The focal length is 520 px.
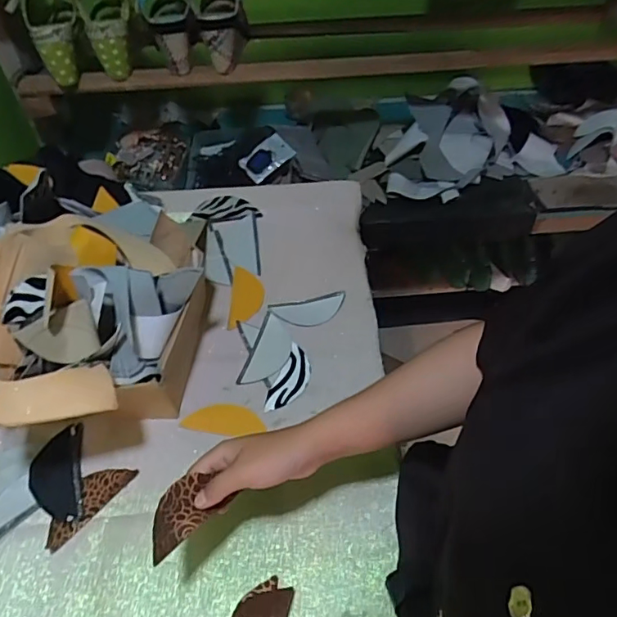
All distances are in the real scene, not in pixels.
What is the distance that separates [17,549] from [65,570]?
0.06 m

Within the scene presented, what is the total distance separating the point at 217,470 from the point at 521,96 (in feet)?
3.58

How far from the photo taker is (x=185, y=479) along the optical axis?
0.46 meters

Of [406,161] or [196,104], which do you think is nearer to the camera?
[406,161]

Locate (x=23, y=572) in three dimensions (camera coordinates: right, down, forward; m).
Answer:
(-0.286, 0.265, 0.522)

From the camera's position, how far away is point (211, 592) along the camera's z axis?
1.687 feet

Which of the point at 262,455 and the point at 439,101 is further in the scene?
the point at 439,101

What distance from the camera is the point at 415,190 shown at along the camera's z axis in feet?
3.34

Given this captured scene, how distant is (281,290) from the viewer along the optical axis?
73.7 centimetres

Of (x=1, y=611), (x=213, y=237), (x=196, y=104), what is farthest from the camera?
(x=196, y=104)

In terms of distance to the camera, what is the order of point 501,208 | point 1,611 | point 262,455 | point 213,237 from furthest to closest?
point 501,208 > point 213,237 > point 1,611 > point 262,455

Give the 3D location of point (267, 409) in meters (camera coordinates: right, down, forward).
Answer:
(-0.049, 0.123, 0.633)

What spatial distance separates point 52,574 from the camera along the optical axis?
20.52 inches

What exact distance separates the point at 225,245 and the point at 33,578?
1.552 ft

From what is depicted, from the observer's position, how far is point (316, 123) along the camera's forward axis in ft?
3.54

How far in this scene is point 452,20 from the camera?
1.01 m

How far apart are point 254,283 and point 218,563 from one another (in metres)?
0.37

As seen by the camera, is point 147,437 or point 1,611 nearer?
point 1,611

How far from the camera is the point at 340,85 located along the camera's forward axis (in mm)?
1096

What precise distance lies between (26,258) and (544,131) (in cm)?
102.7

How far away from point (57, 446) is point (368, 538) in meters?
0.36

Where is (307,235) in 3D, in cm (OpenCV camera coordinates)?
(-0.2, -11.2, 79.7)

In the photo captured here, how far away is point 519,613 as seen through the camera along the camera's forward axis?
0.746 feet
